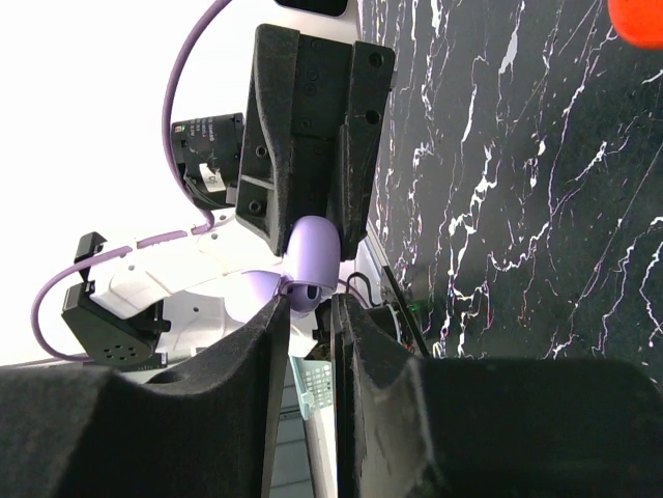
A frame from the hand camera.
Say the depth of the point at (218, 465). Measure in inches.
The camera sees the point at (218, 465) at a depth of 2.4 inches.
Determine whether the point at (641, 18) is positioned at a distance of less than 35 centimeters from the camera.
yes
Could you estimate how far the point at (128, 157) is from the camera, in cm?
The camera sees the point at (128, 157) at a depth of 68.0 centimeters.
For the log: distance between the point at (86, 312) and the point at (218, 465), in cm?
Measured point to point, the point at (86, 312) and the point at (218, 465) are 37.2 centimeters apart.
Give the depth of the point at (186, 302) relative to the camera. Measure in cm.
In this image, the depth of the point at (186, 302) is roughly 47.0 centimeters.
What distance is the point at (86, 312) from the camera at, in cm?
In camera coordinates, the point at (86, 312) has a depth of 37.0 centimeters.
